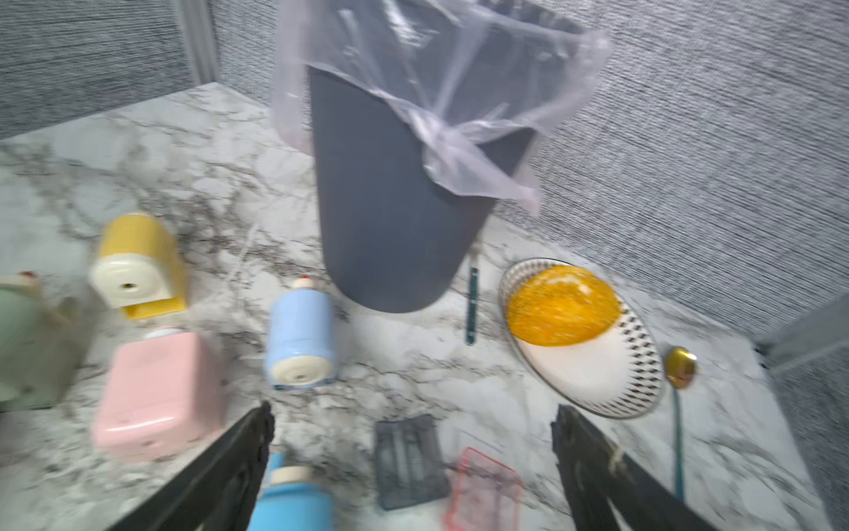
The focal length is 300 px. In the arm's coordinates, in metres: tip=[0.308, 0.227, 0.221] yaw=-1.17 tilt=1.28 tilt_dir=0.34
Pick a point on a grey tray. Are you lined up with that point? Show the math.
Grey tray: pixel (409, 459)
Spot straight below the gripper: (362, 525)
Offset right in the image ≈ 0.038 m
Offset up in the image ≈ 0.045 m
Image right, in the arm's axes = (cos(yaw), sin(yaw)) = (cos(-1.17), sin(-1.17)) = (0.390, -0.921)
Image up, in the arm's axes = (-sin(yaw), cos(yaw)) = (0.921, 0.390)
Move = offset right × image right + offset up × image up = 0.038 × (0.390, -0.921) + 0.045 × (0.921, 0.390) = (0.056, -0.017) m
Goal = tip + move = (0.308, 0.227) + (0.056, -0.017) = (0.364, 0.210) m
Length of the move = √(0.056² + (-0.017)²) = 0.059 m
Lined up (within 0.02 m)? 0.059 ≥ 0.02, so no
